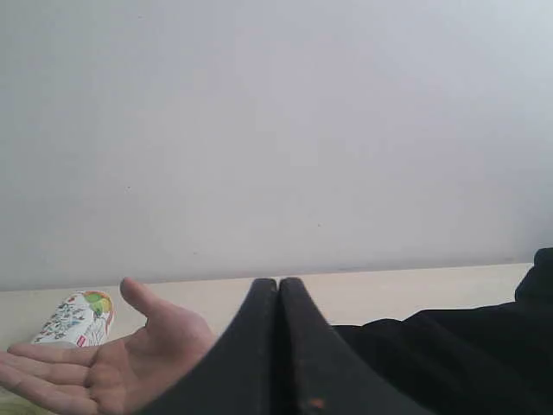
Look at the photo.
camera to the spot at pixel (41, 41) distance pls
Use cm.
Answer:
60.6 centimetres
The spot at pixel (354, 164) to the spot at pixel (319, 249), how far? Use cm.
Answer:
15.5 centimetres
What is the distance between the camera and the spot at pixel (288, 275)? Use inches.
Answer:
28.3 inches
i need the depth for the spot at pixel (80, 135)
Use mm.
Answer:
647 millimetres
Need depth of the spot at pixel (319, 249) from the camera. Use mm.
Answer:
716 millimetres
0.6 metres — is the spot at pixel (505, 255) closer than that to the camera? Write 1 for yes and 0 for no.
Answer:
0
